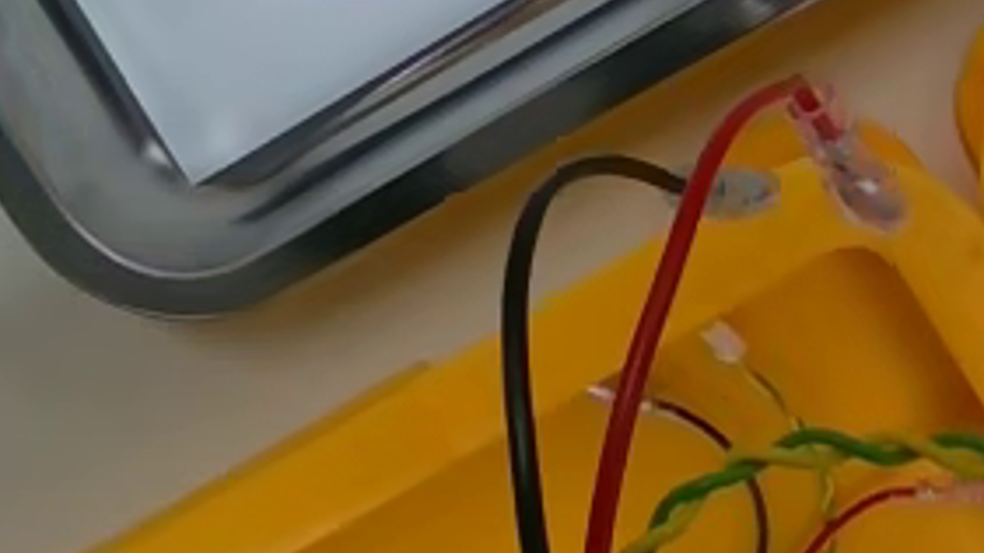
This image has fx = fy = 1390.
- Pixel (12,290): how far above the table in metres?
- 0.000 metres
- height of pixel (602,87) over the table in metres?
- 0.031 metres
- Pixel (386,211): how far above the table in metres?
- 0.030 metres
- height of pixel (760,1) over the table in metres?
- 0.030 metres
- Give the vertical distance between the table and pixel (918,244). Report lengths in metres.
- 0.066 metres
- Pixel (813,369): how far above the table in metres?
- 0.000 metres
